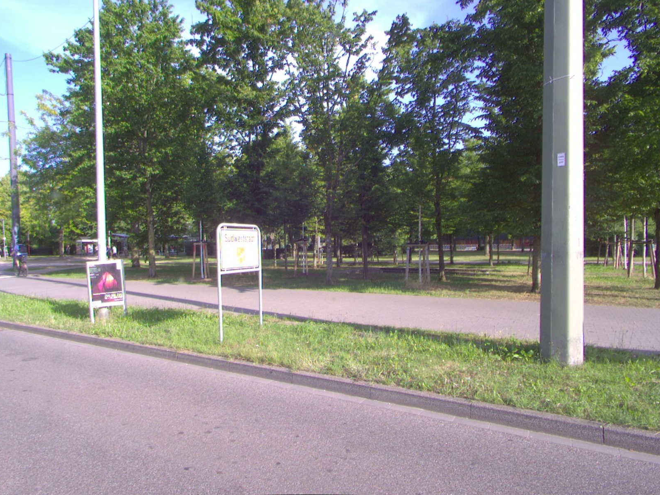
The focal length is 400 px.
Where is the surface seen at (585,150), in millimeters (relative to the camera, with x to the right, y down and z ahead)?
(2853, -1045, 4749)

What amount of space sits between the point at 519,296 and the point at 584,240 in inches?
224

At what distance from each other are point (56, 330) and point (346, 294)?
6.49m

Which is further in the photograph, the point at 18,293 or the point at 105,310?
the point at 18,293

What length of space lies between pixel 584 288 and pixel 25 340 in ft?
28.6

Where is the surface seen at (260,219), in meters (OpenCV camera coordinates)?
(-2.50, -0.95, 14.29)

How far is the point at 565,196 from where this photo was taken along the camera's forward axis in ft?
15.5

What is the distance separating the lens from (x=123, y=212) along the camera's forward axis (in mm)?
17283

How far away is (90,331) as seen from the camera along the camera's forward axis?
7013mm

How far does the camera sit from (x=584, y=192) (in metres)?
4.75

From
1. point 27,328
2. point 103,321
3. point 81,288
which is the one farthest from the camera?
point 81,288

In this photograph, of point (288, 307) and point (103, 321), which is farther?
point (288, 307)

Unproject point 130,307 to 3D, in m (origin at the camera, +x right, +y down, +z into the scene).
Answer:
(-4.60, 1.33, 9.04)

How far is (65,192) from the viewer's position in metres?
22.1

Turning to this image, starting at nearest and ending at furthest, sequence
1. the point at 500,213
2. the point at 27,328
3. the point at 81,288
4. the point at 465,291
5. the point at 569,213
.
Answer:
the point at 569,213, the point at 27,328, the point at 500,213, the point at 465,291, the point at 81,288

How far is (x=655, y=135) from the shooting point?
765 centimetres

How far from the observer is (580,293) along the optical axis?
4721 mm

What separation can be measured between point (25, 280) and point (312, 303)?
14814 millimetres

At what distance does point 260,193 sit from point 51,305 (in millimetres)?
7174

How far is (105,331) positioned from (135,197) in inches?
594

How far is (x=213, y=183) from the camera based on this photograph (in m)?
16.3

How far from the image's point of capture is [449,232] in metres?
25.7

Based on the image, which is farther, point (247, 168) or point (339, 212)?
point (247, 168)
